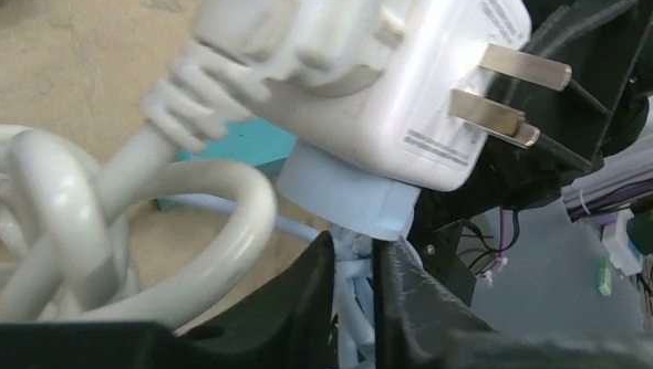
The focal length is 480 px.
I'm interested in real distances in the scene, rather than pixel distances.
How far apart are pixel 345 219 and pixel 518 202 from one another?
0.325 metres

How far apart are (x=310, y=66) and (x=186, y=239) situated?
9.04 inches

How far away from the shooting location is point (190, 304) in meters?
0.089

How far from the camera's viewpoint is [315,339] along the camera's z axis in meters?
0.108

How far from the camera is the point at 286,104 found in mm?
105

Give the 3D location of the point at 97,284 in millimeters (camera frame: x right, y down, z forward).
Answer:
(-43, 19, 96)

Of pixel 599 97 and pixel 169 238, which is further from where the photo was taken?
pixel 169 238

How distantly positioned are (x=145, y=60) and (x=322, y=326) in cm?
26.1

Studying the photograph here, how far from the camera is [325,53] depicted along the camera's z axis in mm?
86

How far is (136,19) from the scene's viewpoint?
0.328m

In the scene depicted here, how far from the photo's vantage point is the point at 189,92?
0.278 feet

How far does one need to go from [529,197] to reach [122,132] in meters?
0.310

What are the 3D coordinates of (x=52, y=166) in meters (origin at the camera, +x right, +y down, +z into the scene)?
(-0.051, -0.004, 0.096)

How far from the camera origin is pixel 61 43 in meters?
0.289

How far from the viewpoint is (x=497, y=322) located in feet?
1.560

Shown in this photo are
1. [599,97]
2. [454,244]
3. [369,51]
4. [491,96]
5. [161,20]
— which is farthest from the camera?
[454,244]

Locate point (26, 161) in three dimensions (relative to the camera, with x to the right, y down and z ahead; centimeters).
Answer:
(-5.6, -0.4, 9.6)

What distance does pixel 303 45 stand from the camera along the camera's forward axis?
8.4cm

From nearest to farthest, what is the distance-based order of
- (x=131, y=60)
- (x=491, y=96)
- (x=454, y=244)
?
1. (x=491, y=96)
2. (x=131, y=60)
3. (x=454, y=244)

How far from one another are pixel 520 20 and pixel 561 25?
0.097 ft

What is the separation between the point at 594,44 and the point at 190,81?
0.158 meters

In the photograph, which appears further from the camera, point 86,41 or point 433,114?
point 86,41

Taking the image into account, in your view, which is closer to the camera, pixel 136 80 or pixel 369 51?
pixel 369 51
